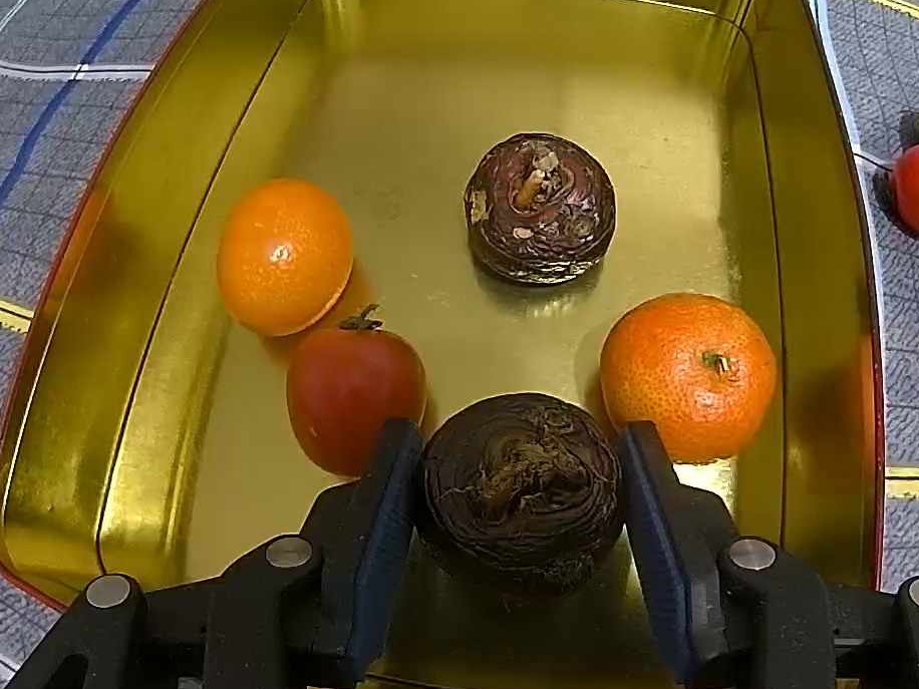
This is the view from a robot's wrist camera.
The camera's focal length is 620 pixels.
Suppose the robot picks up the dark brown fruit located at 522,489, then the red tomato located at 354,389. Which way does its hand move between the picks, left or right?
left
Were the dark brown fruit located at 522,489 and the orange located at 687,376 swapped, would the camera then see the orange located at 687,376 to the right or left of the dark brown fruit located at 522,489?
left
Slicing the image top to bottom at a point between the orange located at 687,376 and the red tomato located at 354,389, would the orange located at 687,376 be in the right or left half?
right
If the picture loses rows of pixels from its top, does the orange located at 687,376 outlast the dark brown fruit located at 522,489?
no
